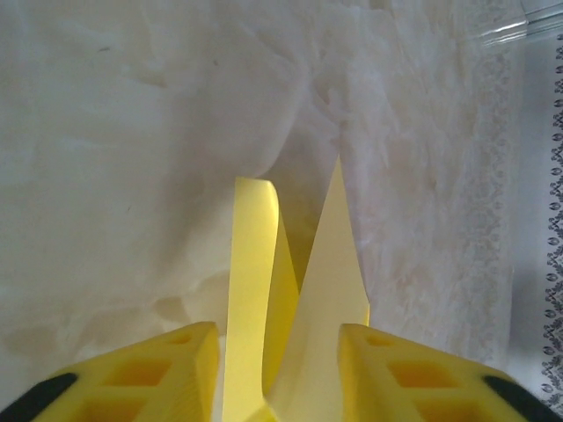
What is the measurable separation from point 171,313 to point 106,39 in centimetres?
8.1

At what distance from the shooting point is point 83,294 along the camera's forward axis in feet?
0.293

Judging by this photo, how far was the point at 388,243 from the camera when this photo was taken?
8.53 inches

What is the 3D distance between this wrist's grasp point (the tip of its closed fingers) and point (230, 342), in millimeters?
38

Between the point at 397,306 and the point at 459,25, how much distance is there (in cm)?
26.2

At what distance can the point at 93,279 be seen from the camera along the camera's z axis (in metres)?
0.091

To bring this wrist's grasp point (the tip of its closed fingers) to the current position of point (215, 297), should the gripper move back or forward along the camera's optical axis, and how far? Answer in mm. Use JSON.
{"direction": "forward", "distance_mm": 27}

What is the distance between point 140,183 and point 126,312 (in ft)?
0.122

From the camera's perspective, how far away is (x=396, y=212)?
22.4cm

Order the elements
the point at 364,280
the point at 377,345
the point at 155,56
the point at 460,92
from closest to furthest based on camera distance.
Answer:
the point at 377,345 < the point at 155,56 < the point at 364,280 < the point at 460,92

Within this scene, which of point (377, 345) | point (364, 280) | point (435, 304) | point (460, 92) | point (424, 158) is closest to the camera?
point (377, 345)

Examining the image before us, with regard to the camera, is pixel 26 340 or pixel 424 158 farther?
pixel 424 158

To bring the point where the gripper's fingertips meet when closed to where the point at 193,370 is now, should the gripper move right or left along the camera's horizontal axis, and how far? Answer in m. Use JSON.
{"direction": "left", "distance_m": 0.018}

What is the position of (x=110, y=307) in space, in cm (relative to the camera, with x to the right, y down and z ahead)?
(-4.5, 2.6, 9.4)

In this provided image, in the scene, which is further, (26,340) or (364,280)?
(364,280)

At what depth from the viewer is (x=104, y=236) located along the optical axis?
0.093 metres

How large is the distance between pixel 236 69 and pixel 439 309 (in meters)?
0.261

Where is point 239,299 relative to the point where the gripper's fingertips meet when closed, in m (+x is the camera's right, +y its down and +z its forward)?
(-0.014, -0.003, 0.035)

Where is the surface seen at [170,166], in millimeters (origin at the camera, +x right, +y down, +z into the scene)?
(-32, -15, 107)

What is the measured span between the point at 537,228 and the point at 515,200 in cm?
9.3

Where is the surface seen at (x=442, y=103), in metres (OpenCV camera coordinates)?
(0.137, -0.091, 0.282)

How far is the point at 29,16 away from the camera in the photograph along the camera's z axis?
0.260ft

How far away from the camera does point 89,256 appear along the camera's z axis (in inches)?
3.54

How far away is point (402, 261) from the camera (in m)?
0.233

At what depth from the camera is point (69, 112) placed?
0.281 feet

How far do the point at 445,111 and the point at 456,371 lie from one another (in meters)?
0.275

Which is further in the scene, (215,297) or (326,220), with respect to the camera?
(326,220)
